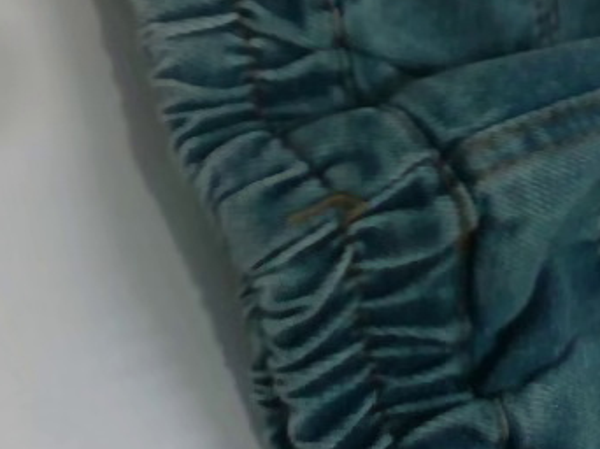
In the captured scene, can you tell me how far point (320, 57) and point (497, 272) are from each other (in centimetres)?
5.9

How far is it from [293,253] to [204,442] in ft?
0.132

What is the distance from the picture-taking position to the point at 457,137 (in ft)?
0.717

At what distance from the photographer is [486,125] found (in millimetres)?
222

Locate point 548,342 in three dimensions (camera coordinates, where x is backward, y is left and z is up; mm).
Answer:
(-233, -54, -26)

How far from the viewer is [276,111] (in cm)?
21.8

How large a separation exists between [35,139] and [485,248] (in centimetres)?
9.2

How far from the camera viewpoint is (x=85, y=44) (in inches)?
8.41

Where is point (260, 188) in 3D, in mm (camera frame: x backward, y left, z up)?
(-206, 8, 7)

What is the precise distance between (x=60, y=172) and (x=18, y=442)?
51 mm

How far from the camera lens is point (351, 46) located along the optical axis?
0.234 m

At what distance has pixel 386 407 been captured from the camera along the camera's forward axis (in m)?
0.207

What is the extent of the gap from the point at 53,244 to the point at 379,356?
65 millimetres

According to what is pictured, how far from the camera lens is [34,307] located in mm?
195

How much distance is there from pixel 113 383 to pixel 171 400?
0.039 ft

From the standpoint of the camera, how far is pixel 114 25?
0.218 metres

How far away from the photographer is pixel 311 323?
0.202 metres

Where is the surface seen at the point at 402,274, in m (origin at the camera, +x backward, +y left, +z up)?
(-0.210, -0.020, -0.010)
